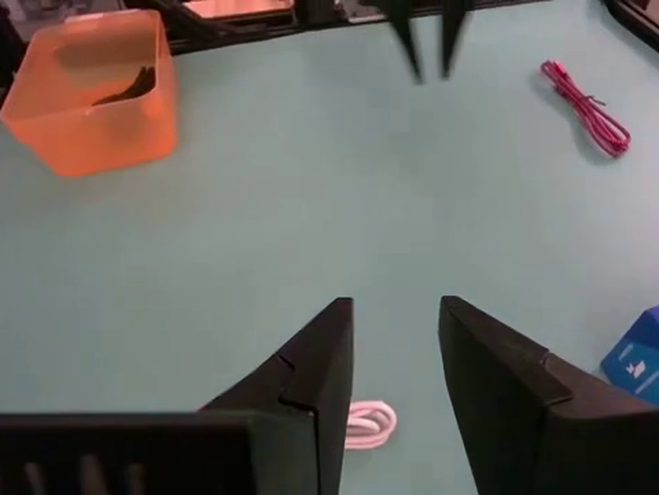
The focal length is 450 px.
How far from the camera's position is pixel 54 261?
36.0 cm

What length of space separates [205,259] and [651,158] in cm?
37.7

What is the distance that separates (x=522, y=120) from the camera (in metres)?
0.406

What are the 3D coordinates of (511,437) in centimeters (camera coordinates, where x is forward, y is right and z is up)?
(6.8, 2.9, -3.0)

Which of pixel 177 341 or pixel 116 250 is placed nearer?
pixel 177 341

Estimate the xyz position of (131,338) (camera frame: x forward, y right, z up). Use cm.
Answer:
(30.8, -13.1, -6.1)

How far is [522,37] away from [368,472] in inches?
19.25

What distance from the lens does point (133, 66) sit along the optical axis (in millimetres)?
518

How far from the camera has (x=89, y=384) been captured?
0.290 metres

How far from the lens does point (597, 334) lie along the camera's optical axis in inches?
10.52

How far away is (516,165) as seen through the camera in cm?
37.0

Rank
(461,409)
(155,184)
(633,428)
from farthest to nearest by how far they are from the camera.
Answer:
(155,184) > (461,409) > (633,428)

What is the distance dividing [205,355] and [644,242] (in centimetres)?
31.6

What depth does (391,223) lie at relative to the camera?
34.5 centimetres

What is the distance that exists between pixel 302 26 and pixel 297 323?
40.0 cm

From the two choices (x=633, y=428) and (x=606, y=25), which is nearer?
(x=633, y=428)

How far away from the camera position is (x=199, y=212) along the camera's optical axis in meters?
0.376
